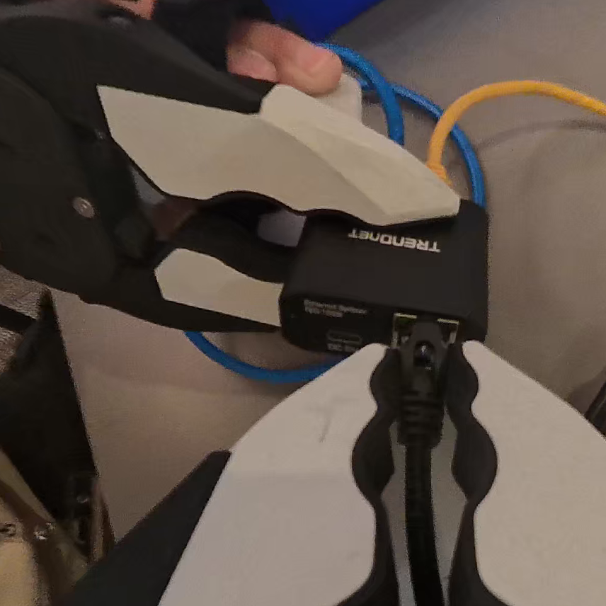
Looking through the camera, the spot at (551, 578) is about 63 millimetres away.
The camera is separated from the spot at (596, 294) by 238 millimetres.
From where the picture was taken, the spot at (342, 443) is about 94 millimetres away.
